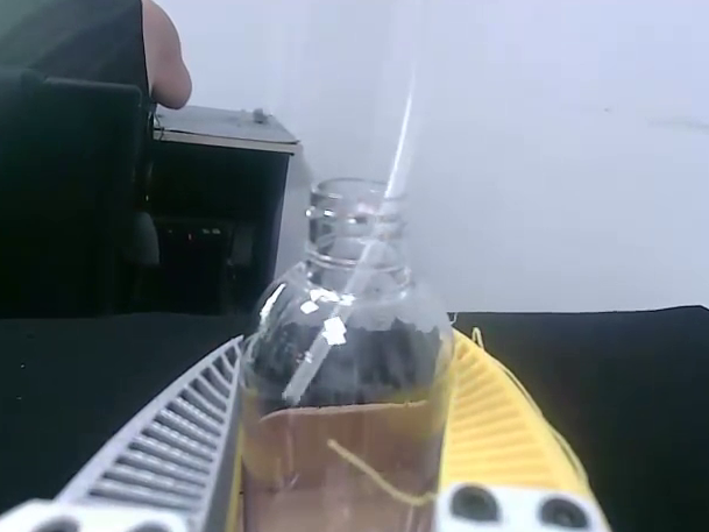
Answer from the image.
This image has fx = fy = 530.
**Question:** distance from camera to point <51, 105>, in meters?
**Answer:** 0.549 m

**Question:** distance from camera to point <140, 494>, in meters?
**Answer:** 0.080 m

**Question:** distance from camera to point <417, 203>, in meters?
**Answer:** 1.410 m

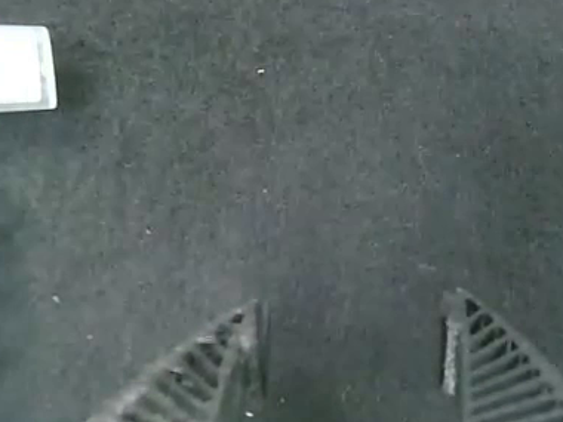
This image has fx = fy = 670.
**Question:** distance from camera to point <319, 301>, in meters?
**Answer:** 0.157 m

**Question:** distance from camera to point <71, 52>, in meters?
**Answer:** 0.158 m

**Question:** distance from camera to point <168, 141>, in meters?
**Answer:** 0.158 m

